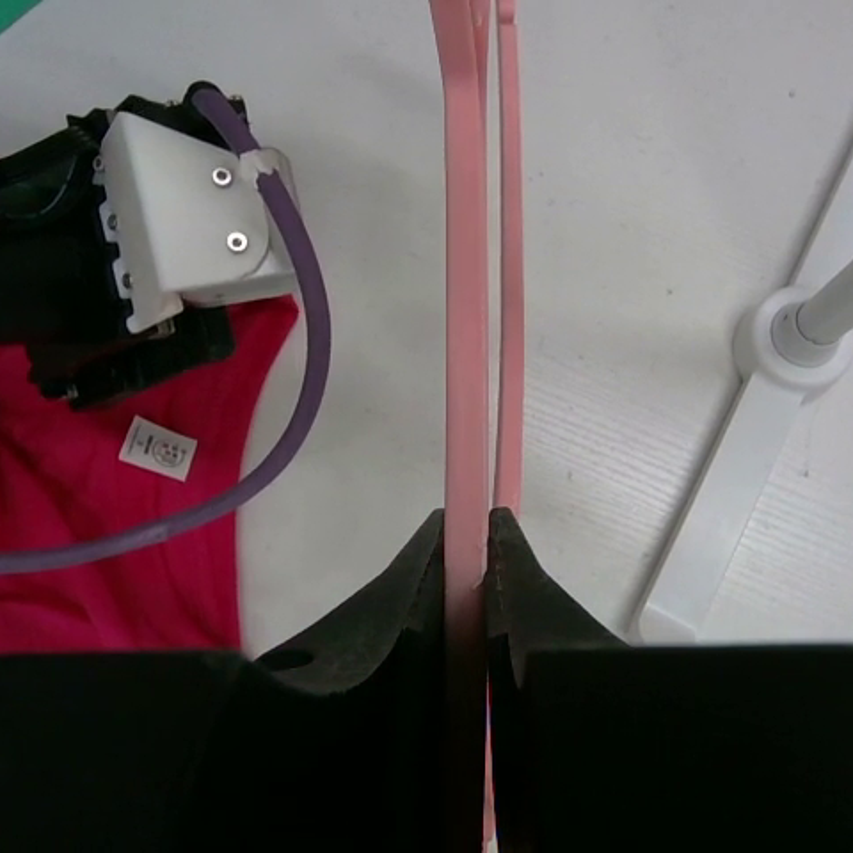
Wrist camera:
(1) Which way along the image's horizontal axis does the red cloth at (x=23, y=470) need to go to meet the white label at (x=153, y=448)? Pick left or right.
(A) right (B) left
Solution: (A)
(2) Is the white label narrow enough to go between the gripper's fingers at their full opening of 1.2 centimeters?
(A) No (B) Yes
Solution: (A)
